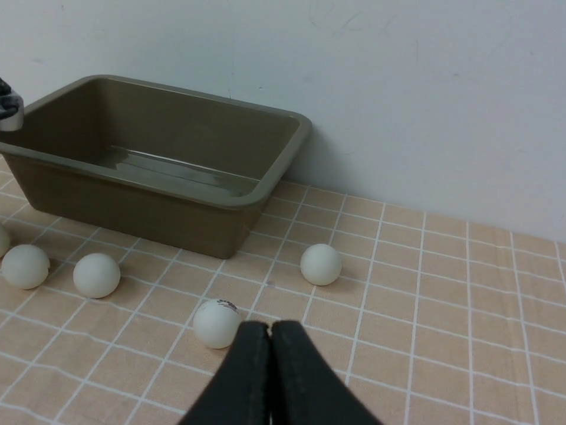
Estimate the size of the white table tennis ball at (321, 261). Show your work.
Real size ≈ 4.0 cm
Endpoints: (321, 244), (321, 285)
Size in the image = 285 − 244 = 41 px
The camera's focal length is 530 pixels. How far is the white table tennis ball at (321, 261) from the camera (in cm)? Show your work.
Depth = focal length × real size ÷ size in the image = 530 × 4.0 ÷ 41 = 51.7 cm
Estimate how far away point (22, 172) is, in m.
0.56
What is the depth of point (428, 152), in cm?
61.6
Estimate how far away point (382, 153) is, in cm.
63.7
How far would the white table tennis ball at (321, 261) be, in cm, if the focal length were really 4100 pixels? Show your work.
Depth = focal length × real size ÷ size in the image = 4100 × 4.0 ÷ 41 = 400.0 cm
